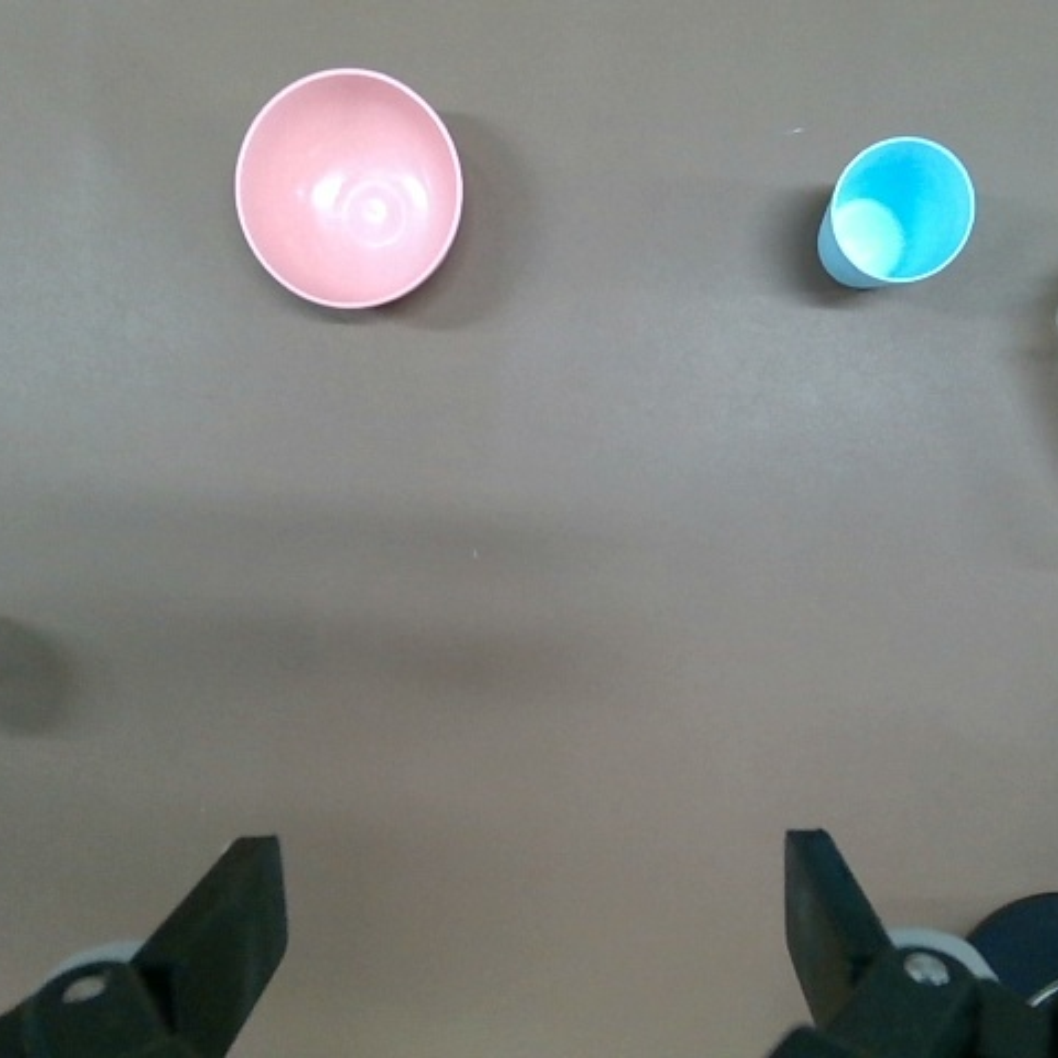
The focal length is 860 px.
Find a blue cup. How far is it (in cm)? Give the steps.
Pixel: (900, 219)
Edges: (895, 139), (895, 283)
Apparent span = 283 − 139 = 144 px
Physical span ≈ 8.6 cm
Distance = focal length × physical span / apparent span = 860 × 8.6 / 144 = 51.4 cm
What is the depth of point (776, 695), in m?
0.570
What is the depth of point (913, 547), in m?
0.555
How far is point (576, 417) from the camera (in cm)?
55.4
